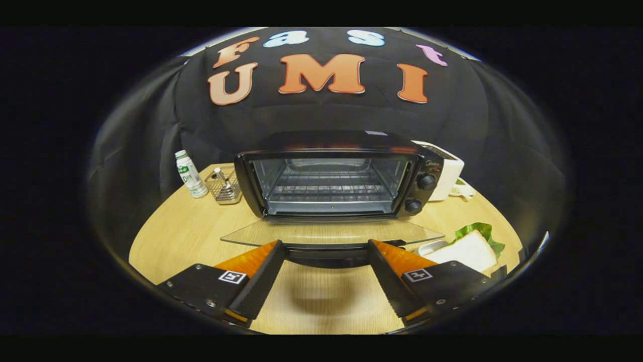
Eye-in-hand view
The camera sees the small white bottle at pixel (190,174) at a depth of 37.1 centimetres.
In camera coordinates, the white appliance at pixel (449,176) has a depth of 34.5 centimetres.
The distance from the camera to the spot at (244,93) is 54.6 centimetres.
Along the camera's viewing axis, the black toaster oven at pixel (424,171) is 25.3 centimetres out.
